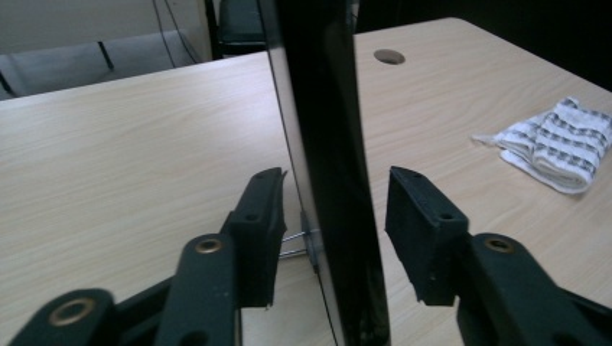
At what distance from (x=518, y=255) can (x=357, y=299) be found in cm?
3.5

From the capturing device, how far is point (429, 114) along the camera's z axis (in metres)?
0.391

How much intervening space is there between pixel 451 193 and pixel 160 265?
0.265 meters

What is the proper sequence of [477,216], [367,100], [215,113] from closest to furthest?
[477,216], [215,113], [367,100]

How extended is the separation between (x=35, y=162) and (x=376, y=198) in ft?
1.062

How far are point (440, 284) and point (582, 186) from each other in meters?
0.327

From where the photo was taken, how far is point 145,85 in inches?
15.35

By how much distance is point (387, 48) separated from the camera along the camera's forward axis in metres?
0.509

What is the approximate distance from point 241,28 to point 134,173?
898 mm

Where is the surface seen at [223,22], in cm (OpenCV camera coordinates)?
(-28.6, -51.8, 106.9)

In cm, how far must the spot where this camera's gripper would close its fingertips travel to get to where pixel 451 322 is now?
17.4

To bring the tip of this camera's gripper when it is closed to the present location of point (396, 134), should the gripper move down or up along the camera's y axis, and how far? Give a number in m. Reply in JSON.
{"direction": "up", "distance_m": 0.052}

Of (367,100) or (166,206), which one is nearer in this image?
(166,206)

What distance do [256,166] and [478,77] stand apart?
372 millimetres

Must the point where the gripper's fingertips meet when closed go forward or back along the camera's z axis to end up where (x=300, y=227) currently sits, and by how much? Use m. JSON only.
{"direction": "forward", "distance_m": 0.152}

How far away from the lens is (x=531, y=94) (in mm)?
444

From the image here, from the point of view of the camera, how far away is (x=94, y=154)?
1.000 feet

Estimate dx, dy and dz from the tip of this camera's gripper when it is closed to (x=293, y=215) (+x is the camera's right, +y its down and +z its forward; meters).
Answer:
(-0.021, 0.029, 0.160)

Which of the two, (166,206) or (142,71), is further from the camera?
(142,71)

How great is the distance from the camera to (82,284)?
22.1cm

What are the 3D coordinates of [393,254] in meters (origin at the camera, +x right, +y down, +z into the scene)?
(0.071, 0.066, 0.254)

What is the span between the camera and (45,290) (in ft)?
0.711

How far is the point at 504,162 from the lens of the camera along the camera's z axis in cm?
34.2

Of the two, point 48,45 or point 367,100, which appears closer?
point 367,100

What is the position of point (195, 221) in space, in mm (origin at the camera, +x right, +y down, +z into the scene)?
(-93, 40, 263)

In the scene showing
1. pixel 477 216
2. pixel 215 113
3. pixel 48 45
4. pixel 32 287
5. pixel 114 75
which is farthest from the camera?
pixel 114 75

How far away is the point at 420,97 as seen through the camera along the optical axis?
416 millimetres
